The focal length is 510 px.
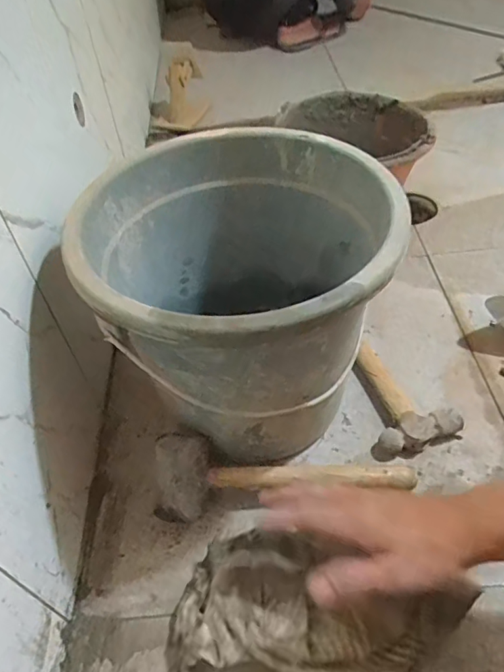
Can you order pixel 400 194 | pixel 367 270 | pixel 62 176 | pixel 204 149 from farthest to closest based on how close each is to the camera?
pixel 62 176
pixel 204 149
pixel 400 194
pixel 367 270

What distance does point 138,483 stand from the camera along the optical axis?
0.60 m

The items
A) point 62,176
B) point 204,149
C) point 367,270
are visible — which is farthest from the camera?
point 62,176

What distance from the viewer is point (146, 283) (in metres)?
0.62

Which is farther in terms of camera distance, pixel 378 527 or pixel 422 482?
pixel 422 482

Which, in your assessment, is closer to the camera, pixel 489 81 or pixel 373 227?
pixel 373 227

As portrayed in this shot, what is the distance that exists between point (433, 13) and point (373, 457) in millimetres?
1662

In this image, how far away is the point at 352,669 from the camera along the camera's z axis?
1.482 feet

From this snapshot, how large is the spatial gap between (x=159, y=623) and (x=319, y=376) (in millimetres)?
290

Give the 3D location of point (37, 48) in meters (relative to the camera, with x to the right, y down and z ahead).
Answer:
(-0.258, -0.345, 0.615)

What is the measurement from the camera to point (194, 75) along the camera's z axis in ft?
4.13

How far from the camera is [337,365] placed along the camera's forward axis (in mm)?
517

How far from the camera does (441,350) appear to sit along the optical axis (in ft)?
2.34

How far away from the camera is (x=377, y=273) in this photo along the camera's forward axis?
1.319 ft

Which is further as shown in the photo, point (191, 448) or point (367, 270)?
point (191, 448)

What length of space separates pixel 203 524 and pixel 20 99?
567 millimetres

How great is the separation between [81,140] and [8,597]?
22.63 inches

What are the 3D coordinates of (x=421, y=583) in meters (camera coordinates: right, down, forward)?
(0.126, 0.184, 0.380)

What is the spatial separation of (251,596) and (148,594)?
12.2 centimetres

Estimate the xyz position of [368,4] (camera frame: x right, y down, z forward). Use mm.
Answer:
(410, -1164, 1798)

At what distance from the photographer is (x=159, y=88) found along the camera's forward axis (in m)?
1.43

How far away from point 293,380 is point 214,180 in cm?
28.0

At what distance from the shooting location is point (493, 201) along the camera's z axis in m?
0.92
